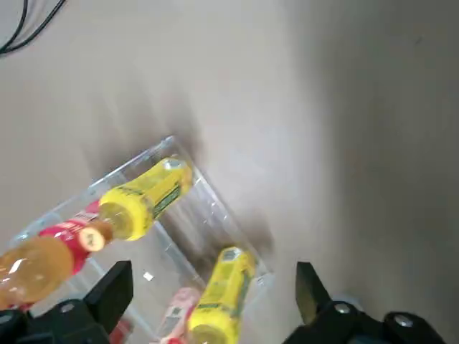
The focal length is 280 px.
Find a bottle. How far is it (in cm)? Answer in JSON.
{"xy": [34, 268], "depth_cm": 28.7}
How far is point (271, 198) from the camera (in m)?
0.465
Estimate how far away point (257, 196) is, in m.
0.470
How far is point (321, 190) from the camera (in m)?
0.438
